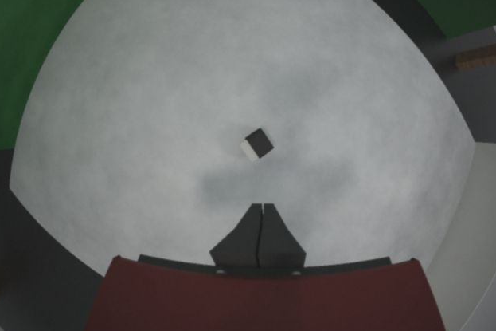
To bring the tool in line with the spot at pixel (315, 171), nudge it right.
For alignment with the plug at pixel (256, 145), the direction of travel is left.
Relative to my fingers, the spot at pixel (293, 50) is on my right.
Straight-line range from the fingertips to the spot at pixel (175, 76): 7.0 in.
